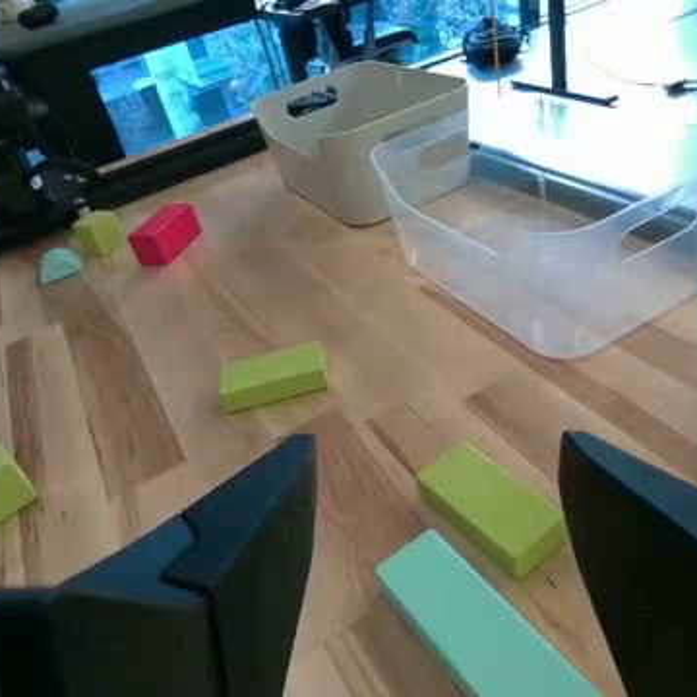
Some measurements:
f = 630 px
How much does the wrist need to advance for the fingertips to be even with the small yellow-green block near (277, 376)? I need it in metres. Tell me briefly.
Estimated 0.233 m.
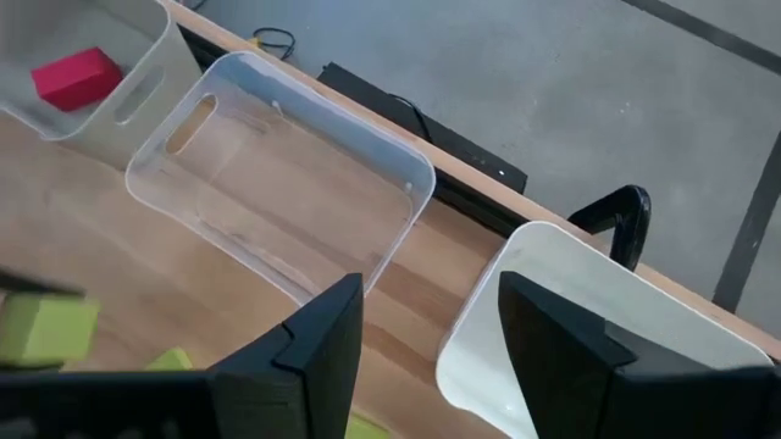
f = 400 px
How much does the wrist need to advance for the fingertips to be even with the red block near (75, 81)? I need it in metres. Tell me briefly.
Estimated 0.287 m.
